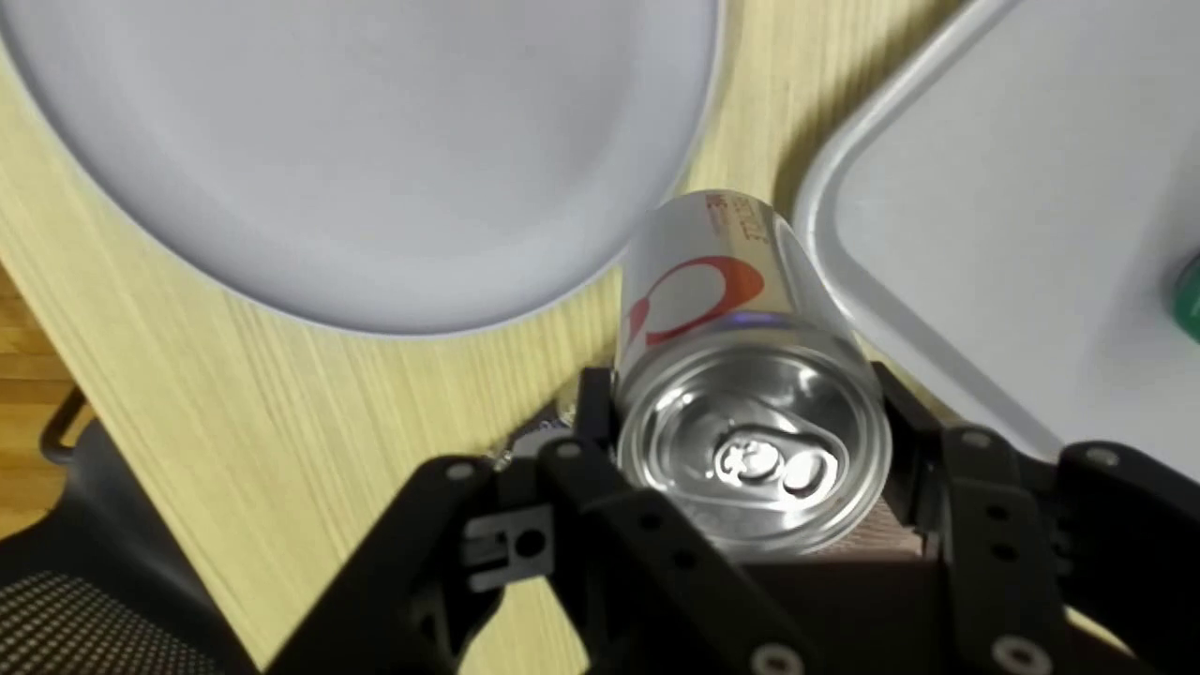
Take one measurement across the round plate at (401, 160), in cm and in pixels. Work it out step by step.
True size ≈ 24.3 cm
Edges: (85, 167), (682, 167)
Size in the image = 682 − 85 = 597 px
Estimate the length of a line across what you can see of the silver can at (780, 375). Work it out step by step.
True size ≈ 5.2 cm
Edges: (618, 375), (873, 375)
Size in the image = 873 − 618 = 255 px
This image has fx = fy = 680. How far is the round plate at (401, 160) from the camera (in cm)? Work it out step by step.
Distance = focal length × true size / size in the image = 680 × 24.3 / 597 = 27.7 cm
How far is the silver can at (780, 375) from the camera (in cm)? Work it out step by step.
Distance = focal length × true size / size in the image = 680 × 5.2 / 255 = 13.9 cm
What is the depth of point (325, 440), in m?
0.377
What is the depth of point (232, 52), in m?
0.264
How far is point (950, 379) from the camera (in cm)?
32.2
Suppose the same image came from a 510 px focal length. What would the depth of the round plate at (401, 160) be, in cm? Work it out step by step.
Distance = focal length × true size / size in the image = 510 × 24.3 / 597 = 20.8 cm
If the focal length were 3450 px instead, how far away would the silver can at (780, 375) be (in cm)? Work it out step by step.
Distance = focal length × true size / size in the image = 3450 × 5.2 / 255 = 70.4 cm
